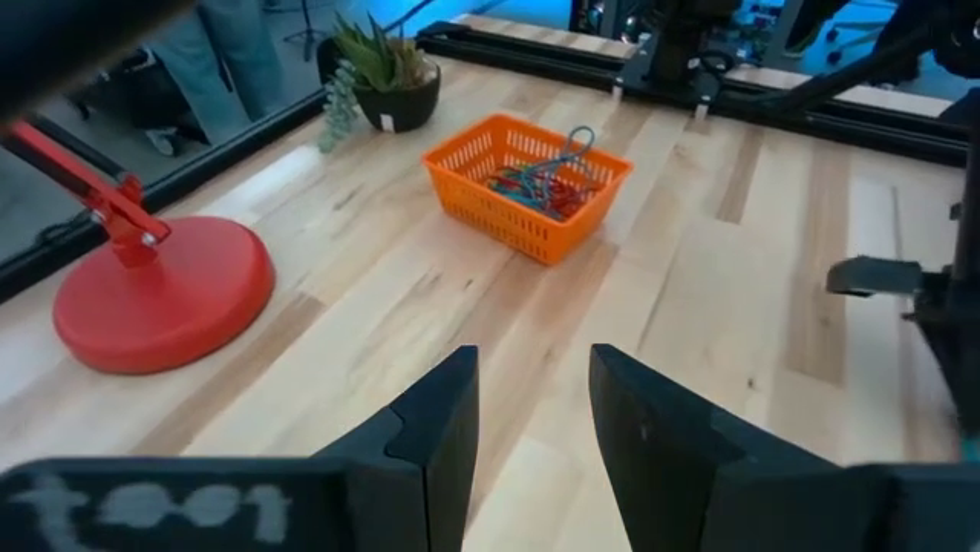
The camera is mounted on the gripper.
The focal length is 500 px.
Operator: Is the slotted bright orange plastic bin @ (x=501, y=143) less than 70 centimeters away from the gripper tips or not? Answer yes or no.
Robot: Yes.
